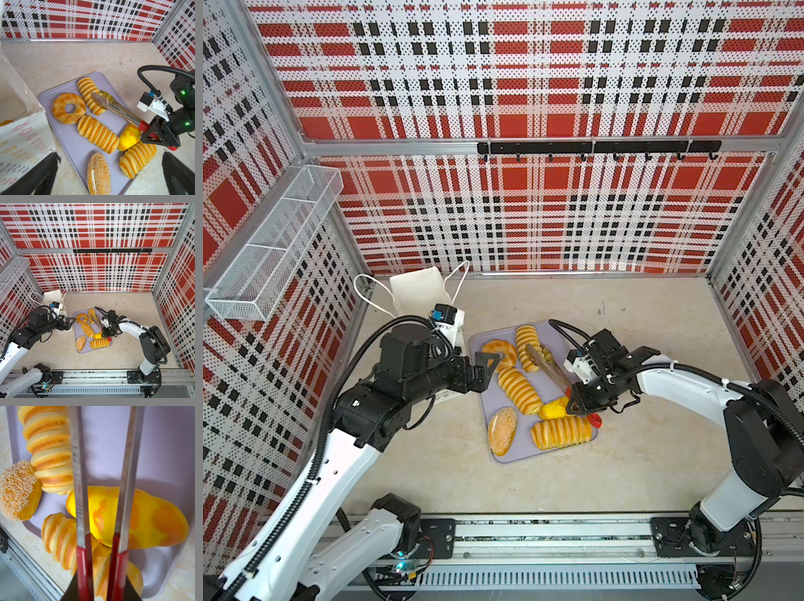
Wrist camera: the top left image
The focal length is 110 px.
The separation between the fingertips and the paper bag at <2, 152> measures 120 mm.
